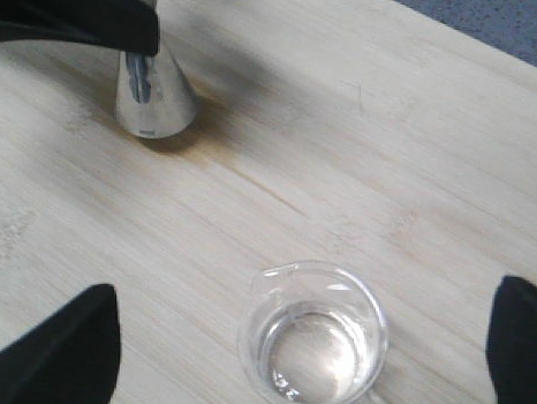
- What vertical jog, in the end effector's frame, puts the fingertips in line with the jigger at pixel (154, 97)?
- 0.4 in up
